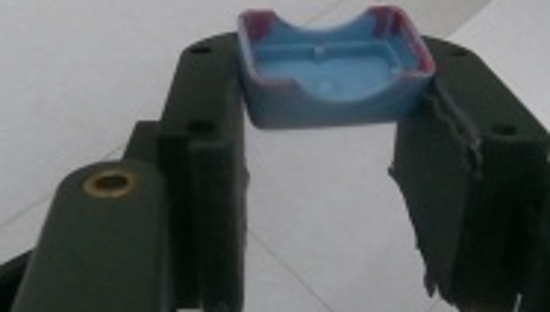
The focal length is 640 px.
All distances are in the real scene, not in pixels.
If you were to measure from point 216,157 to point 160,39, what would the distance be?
0.140 meters

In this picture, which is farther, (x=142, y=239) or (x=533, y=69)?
(x=533, y=69)

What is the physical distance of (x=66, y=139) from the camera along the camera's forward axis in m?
0.185

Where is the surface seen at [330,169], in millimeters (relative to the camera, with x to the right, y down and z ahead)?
(16, 4, 183)

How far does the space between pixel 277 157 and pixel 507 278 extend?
4.09 inches

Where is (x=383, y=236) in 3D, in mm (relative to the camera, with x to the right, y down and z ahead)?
(29, 22, 171)

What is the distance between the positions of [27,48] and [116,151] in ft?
0.171

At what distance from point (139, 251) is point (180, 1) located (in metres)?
0.168

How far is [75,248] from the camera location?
0.066 meters

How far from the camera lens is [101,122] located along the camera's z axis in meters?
0.190

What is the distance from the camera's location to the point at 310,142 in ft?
0.616

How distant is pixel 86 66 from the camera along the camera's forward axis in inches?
7.94

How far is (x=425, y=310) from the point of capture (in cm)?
16.0

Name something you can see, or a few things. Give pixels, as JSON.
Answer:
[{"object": "blue cap", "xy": [333, 69]}]

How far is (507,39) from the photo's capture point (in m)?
0.214

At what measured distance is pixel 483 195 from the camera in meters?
0.079
